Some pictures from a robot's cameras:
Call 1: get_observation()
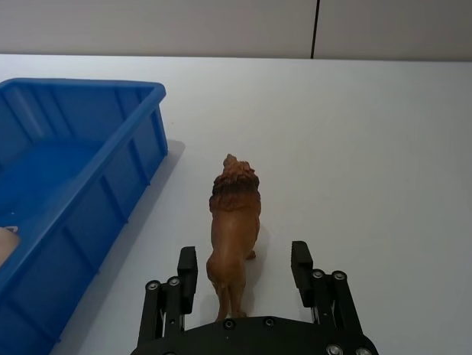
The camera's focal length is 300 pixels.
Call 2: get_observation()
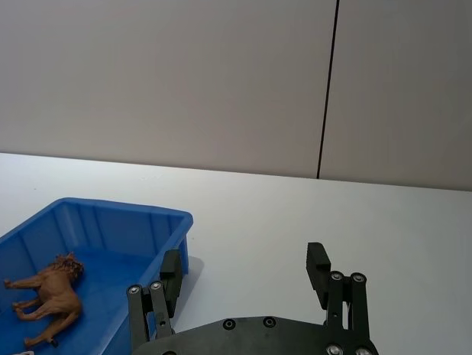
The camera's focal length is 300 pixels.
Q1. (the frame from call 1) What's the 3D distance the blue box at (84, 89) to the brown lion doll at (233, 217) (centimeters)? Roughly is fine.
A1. about 22 cm

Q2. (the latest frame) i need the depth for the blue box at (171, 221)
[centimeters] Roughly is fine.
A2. about 34 cm

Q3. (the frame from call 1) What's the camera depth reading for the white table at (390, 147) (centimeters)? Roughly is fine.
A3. about 32 cm

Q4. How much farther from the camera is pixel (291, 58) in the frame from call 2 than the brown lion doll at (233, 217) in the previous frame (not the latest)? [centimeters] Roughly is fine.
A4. 31 cm

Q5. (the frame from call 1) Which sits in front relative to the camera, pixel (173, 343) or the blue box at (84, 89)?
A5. pixel (173, 343)

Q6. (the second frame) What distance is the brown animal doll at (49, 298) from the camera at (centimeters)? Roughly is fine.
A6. about 29 cm

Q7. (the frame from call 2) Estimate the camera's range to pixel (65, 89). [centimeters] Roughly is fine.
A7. about 60 cm

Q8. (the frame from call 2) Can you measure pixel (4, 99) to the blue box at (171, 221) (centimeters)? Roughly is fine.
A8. about 57 cm

